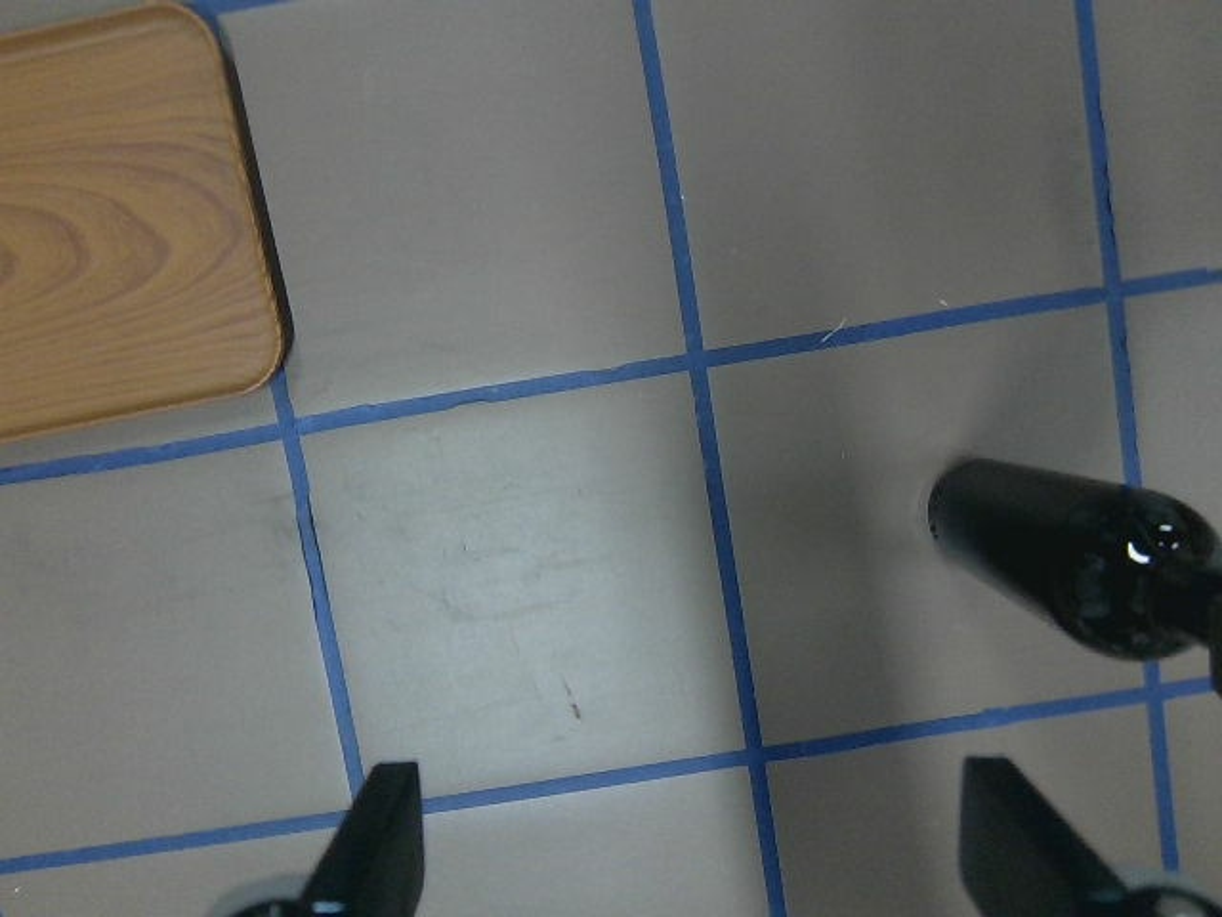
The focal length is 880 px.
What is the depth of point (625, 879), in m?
0.54
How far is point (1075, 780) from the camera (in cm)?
53.1
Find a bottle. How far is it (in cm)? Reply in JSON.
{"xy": [1114, 562], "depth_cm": 34.4}
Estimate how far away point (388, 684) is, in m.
0.53
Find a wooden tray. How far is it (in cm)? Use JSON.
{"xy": [138, 295], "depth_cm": 50.4}
